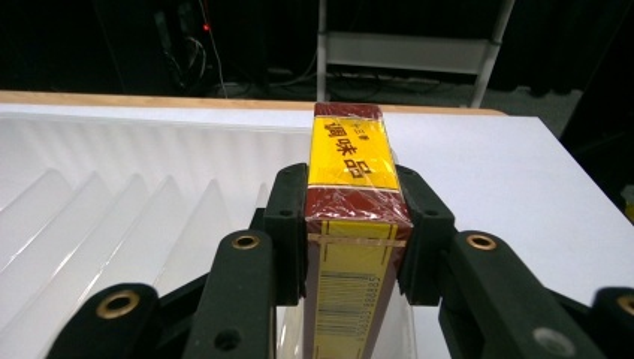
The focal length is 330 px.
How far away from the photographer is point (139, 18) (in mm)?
1313

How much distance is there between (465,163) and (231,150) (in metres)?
0.22

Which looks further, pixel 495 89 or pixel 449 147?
pixel 495 89

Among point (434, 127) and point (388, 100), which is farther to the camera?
point (388, 100)

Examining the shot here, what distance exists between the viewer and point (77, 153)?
18.8 centimetres

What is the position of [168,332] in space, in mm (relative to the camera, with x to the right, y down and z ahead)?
(-28, 29, 62)

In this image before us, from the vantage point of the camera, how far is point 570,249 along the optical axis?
222 mm

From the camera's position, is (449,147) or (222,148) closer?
(222,148)

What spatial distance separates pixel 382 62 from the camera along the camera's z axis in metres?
1.57

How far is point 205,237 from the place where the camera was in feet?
0.57

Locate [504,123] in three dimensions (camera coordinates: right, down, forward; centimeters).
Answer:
(20.2, -6.0, 34.7)

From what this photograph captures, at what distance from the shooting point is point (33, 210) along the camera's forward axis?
0.587 ft

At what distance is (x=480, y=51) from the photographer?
1464 mm

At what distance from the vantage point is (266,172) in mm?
181

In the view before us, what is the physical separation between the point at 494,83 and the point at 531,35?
297mm

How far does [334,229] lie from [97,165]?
0.18 metres

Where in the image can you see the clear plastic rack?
(112, 217)

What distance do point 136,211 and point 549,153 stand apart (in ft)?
1.15
